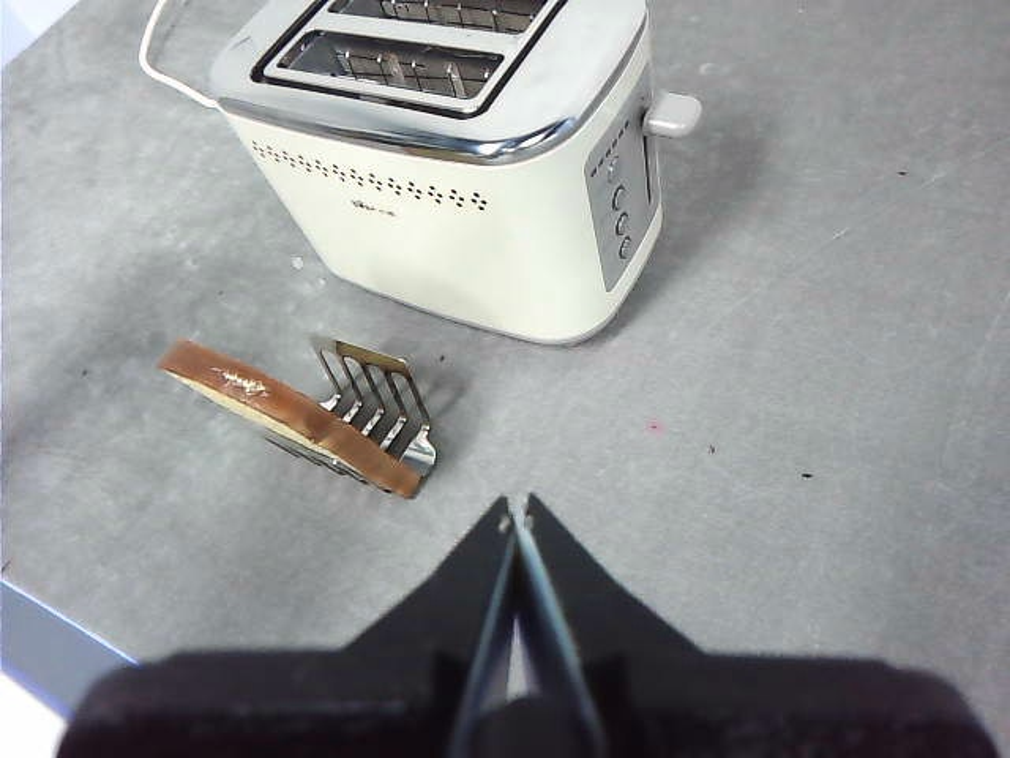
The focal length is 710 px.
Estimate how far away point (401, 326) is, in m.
0.527
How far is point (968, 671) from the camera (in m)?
0.338
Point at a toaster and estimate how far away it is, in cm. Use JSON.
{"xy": [458, 150], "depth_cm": 34.3}
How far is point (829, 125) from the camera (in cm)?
53.9
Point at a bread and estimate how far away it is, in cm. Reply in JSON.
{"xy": [240, 387], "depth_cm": 33.4}
